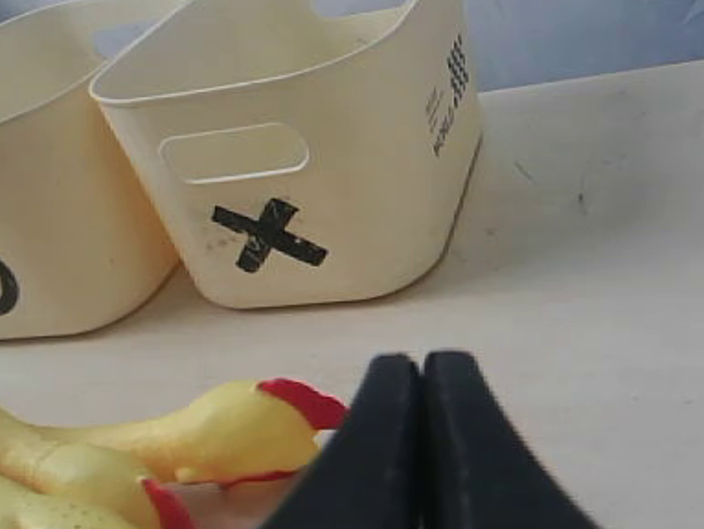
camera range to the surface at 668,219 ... 480mm
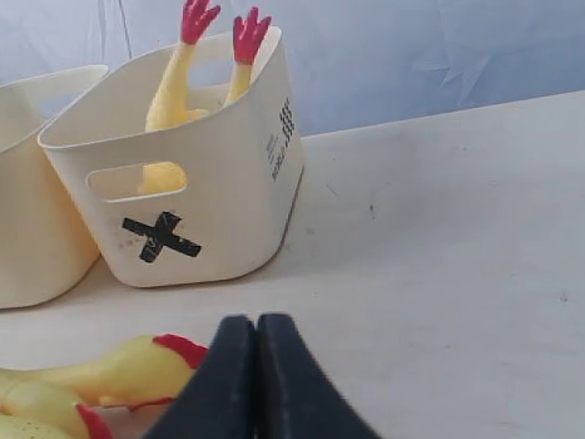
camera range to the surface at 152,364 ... 363mm
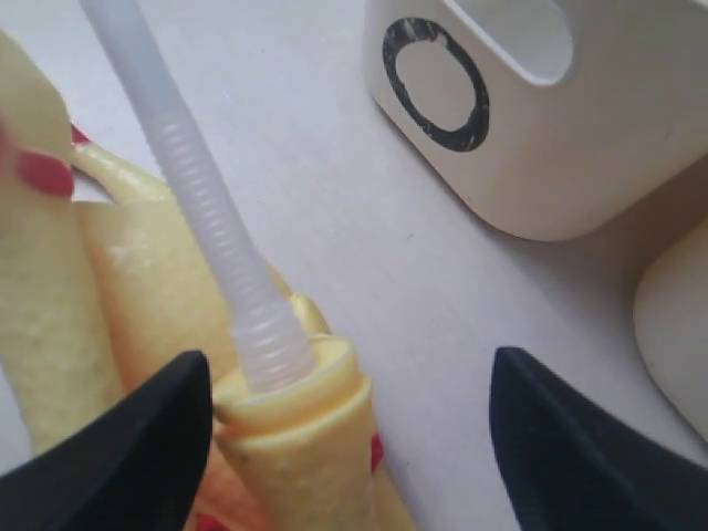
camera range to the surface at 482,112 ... 205mm
